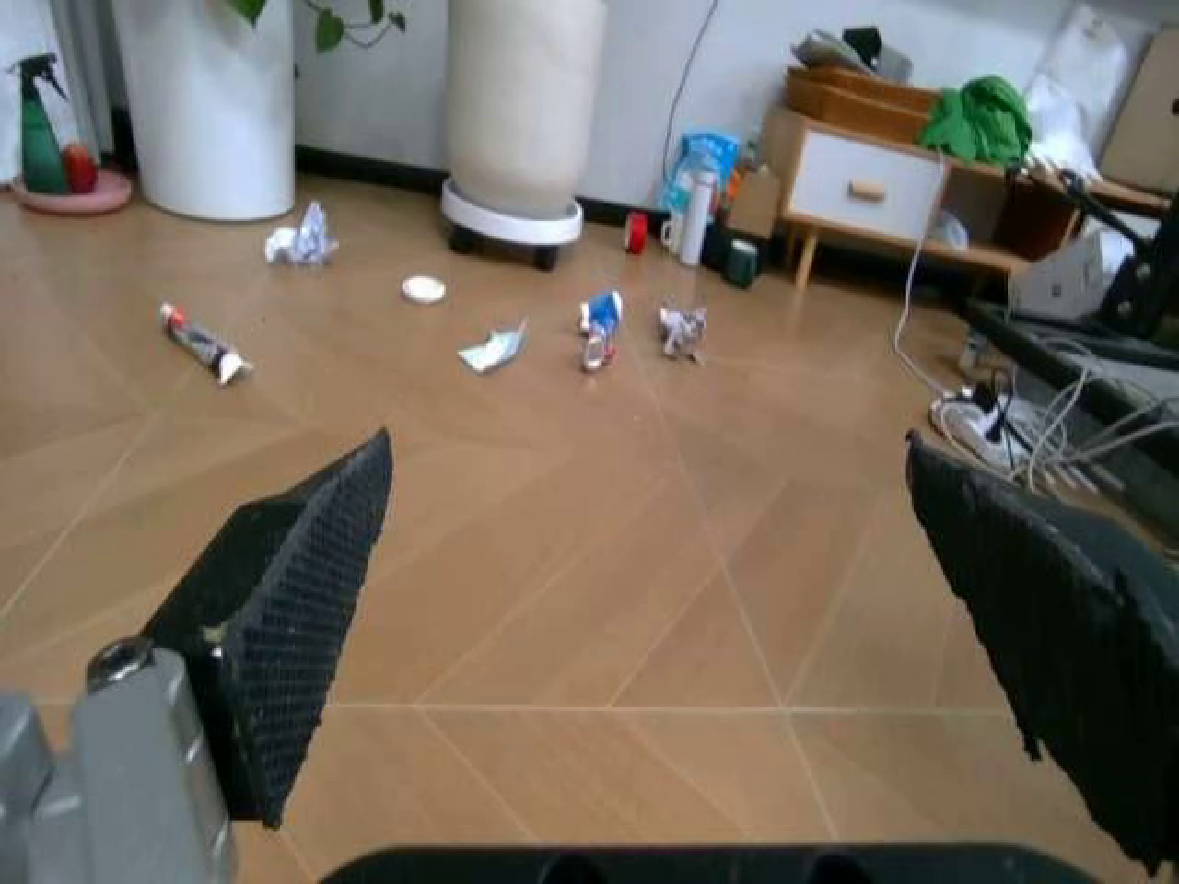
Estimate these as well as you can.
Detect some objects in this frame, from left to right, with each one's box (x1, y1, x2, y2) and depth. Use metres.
green spray bottle: [9, 53, 70, 195]; 1.267 m
white cylindrical planter: [112, 0, 295, 221]; 1.322 m
toothpaste tube: [160, 304, 254, 385]; 0.923 m
white round lid: [402, 276, 446, 304]; 1.301 m
white cylindrical planter: [448, 0, 606, 219]; 1.394 m
folded paper piece: [459, 319, 527, 374]; 1.165 m
red tape roll: [625, 212, 648, 254]; 1.842 m
white bottle: [680, 171, 718, 267]; 1.851 m
wooden cabinet: [761, 107, 1168, 289]; 1.817 m
green cloth: [919, 76, 1032, 166]; 1.863 m
white power strip: [930, 398, 1028, 473]; 1.284 m

